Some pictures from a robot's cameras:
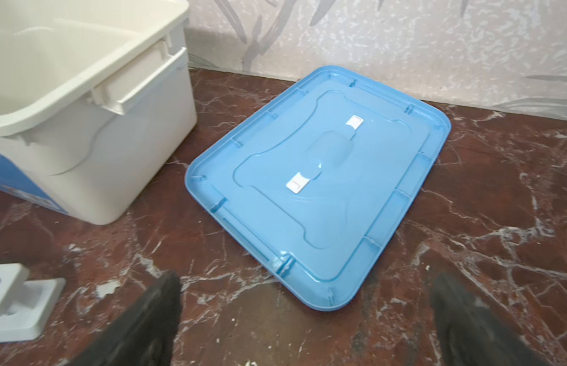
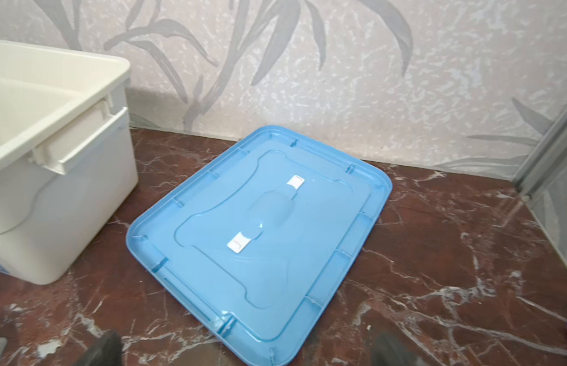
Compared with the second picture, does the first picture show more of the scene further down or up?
Down
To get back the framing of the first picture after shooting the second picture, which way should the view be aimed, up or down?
Down
